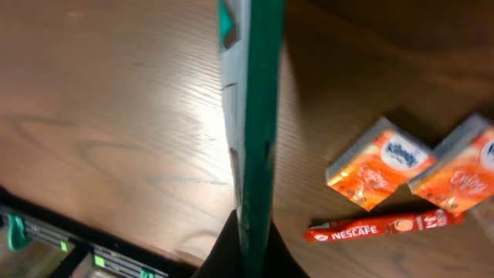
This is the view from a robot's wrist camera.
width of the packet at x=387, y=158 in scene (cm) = 4.9
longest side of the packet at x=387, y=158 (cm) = 7.3
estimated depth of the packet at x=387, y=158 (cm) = 19.7
